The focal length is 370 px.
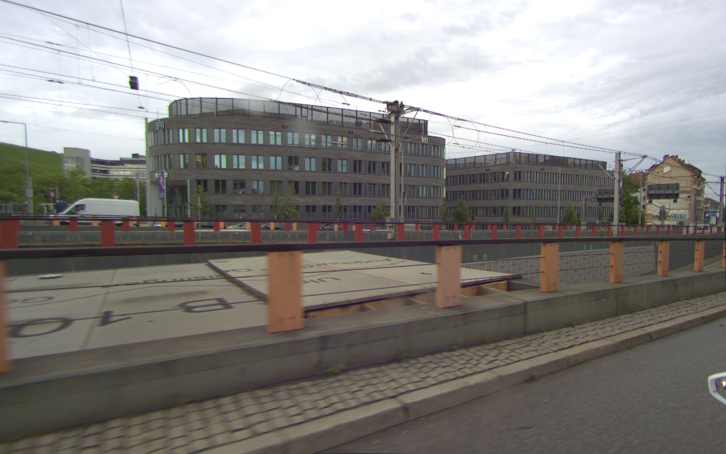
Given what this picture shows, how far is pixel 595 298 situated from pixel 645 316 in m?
0.88

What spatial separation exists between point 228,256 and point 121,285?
10.9 ft

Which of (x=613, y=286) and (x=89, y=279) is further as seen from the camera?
(x=89, y=279)

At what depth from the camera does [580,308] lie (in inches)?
217

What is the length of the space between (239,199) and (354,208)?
816 inches

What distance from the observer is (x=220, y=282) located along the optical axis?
6899 mm

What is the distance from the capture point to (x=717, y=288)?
8.83 metres

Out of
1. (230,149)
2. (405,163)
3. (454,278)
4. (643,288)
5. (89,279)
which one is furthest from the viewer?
(405,163)

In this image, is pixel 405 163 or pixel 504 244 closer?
pixel 504 244

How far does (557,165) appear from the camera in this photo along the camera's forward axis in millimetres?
69742

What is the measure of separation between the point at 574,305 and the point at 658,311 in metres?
1.96

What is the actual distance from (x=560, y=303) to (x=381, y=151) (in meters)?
60.6

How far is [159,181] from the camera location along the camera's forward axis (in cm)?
5416

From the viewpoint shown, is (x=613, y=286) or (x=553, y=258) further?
(x=613, y=286)

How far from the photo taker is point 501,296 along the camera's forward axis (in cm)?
469

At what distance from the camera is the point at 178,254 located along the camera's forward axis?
10865 mm

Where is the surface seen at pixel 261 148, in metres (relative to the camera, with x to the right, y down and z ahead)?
(-15.89, -11.89, 56.50)

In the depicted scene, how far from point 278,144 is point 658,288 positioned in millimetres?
55266

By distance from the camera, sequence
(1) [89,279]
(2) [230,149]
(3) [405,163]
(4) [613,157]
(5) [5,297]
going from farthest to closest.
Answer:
(3) [405,163] > (2) [230,149] > (4) [613,157] > (1) [89,279] > (5) [5,297]

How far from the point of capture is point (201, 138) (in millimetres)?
54989

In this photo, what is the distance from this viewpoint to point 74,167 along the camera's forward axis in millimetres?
34665

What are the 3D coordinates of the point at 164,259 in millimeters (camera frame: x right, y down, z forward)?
(-5400, 763, 9982)

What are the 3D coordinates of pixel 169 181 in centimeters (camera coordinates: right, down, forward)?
(-3288, -775, 6225)
